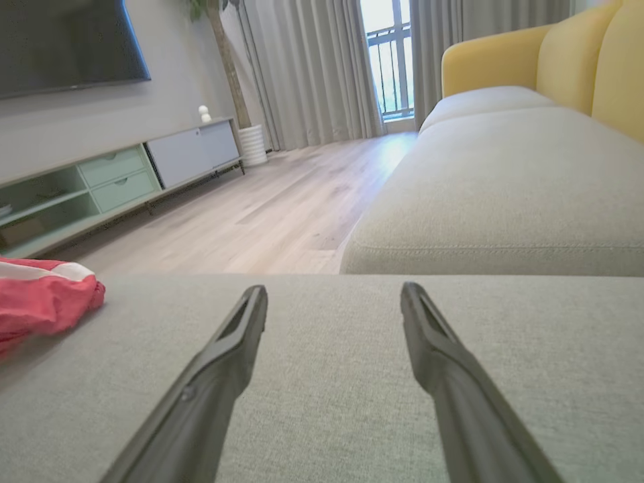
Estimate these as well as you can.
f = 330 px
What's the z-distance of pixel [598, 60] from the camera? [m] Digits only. 1.11
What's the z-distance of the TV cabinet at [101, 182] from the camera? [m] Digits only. 1.95
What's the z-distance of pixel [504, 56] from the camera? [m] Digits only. 2.18
